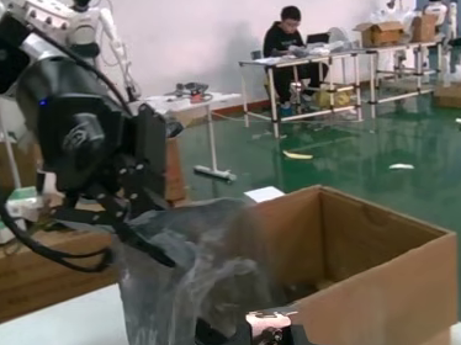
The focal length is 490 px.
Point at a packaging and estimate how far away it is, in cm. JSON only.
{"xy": [375, 33], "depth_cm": 466.0}
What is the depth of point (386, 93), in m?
5.41
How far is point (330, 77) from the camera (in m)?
5.28
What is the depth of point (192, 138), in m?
4.61
